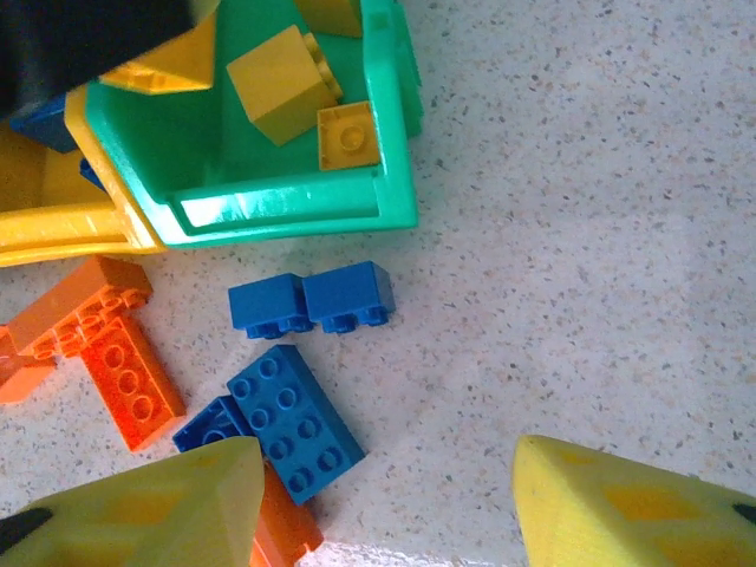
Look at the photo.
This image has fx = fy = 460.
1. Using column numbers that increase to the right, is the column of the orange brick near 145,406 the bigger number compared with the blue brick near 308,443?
no
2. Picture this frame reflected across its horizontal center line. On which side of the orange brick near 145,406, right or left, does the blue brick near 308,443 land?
right
